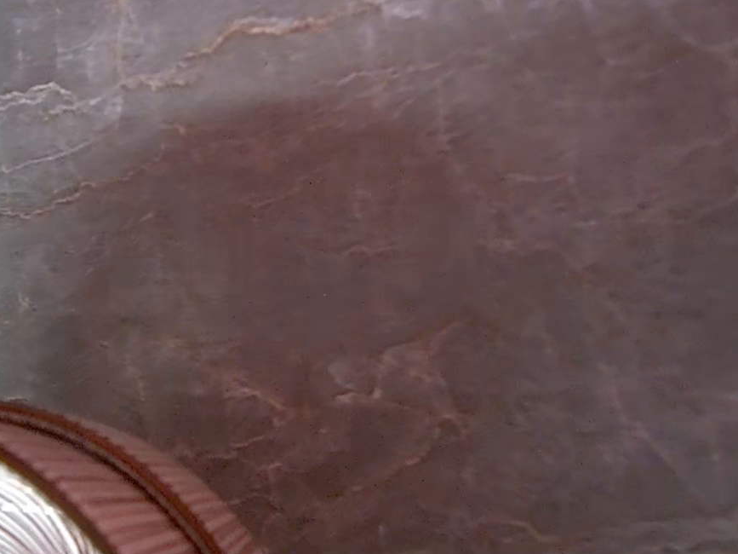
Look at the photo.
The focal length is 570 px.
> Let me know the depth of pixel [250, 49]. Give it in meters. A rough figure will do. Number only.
0.15
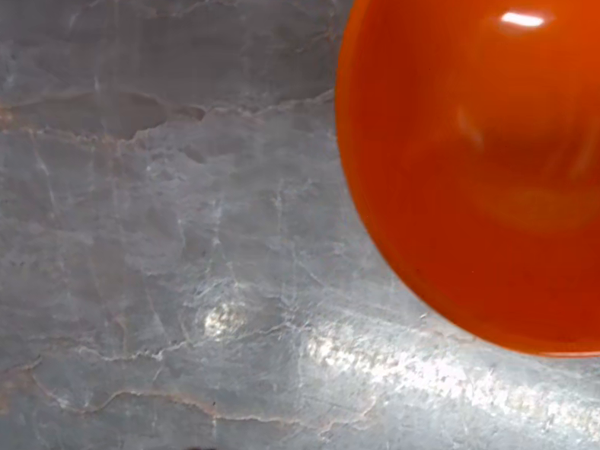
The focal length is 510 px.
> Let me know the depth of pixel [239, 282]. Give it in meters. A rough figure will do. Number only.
0.21
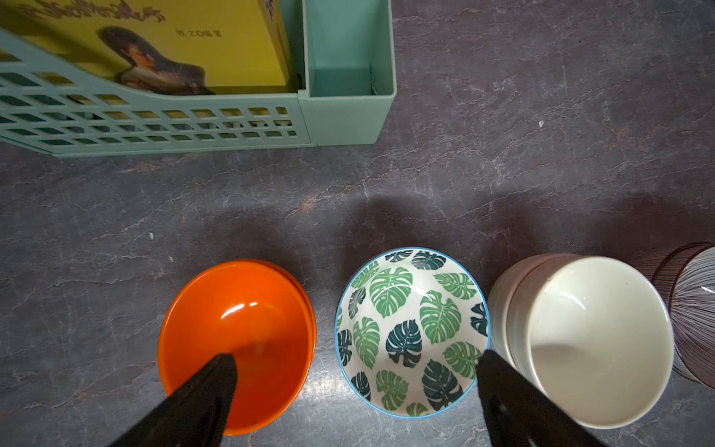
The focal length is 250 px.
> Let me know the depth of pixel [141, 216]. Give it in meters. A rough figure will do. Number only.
0.25
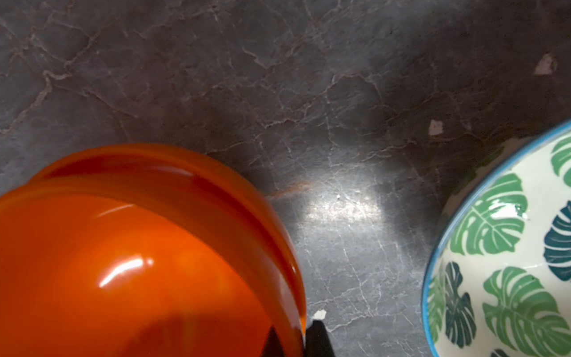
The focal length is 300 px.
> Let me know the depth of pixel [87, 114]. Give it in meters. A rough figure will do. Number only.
0.15
